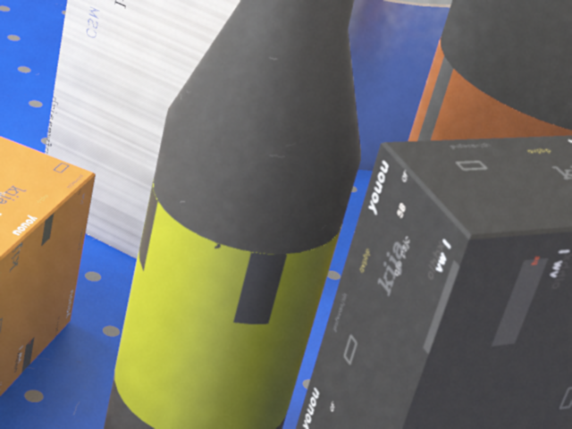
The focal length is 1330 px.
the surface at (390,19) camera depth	64cm
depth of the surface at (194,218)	38cm
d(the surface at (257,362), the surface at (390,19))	27cm
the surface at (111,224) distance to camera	57cm
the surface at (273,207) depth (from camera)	38cm
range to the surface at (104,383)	50cm
